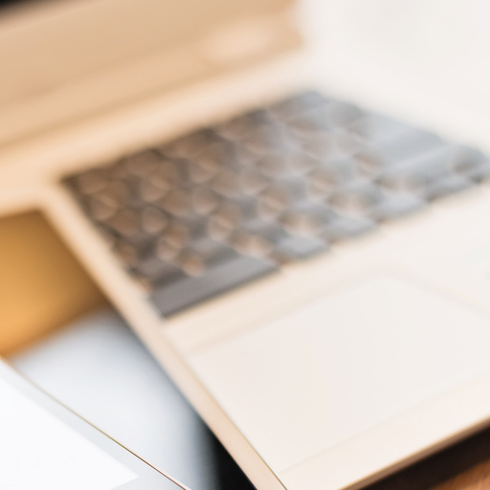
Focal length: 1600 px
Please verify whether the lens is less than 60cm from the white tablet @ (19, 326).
yes
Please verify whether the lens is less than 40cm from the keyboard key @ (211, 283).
no
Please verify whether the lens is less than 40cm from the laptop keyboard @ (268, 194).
no
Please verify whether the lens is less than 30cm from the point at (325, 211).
no
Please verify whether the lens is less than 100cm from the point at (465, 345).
yes
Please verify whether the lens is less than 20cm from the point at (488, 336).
no
